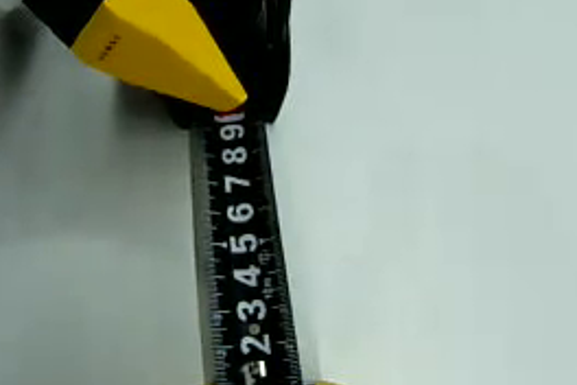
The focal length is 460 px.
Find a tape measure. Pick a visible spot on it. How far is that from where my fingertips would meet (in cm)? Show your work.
Where the fingertips would meet: at (281, 368), depth: about 12.5 cm
Tape measure: at (250, 331), depth: about 11.7 cm
Forward = object depth - fingertip depth = 11.7 - 12.5 = -0.8 cm
Right of the fingertips: about -0.9 cm
Down from the fingertips: about -1.5 cm
Total distance = sqrt(forward^2 + right^2 + down^2) = sqrt((-0.8)^2 + (-0.9)^2 + (-1.5)^2) = 1.9 cm
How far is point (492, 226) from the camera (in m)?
0.14
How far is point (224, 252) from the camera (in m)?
0.13
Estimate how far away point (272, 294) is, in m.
0.12
